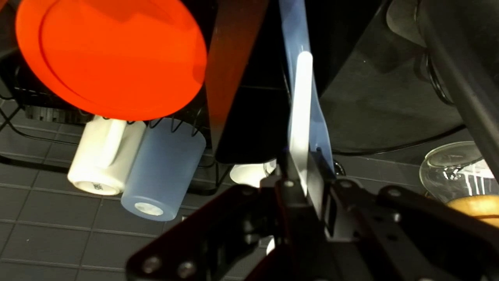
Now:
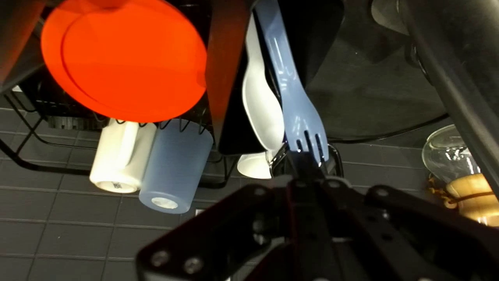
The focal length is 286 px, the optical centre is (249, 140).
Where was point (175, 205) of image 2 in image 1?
[160, 212]
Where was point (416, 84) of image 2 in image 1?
[422, 99]
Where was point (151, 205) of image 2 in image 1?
[134, 210]
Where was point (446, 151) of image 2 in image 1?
[444, 170]
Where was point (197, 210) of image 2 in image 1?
[183, 218]
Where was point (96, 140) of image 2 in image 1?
[79, 135]
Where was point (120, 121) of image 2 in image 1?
[105, 117]
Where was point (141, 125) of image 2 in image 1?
[129, 122]
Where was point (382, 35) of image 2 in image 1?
[393, 44]
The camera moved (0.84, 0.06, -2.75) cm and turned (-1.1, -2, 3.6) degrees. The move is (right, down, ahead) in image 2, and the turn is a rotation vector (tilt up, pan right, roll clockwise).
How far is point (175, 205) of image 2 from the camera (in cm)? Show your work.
Match in image 1: (160, 212)
Lens distortion: small
With the camera's turn undone = (160, 212) rotated by (1.1, 2, -3.6) degrees = (176, 211)
Shift in y = 211 - 205 = 6 px, too small to triangulate
Depth by eye ≈ 38.6 cm
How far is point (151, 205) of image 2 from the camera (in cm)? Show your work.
Match in image 1: (134, 210)
Lens distortion: small
With the camera's turn undone = (134, 210) rotated by (1.1, 2, -3.6) degrees = (150, 210)
Shift in y = 210 - 205 = 5 px, too small to triangulate
Depth by eye ≈ 39.7 cm
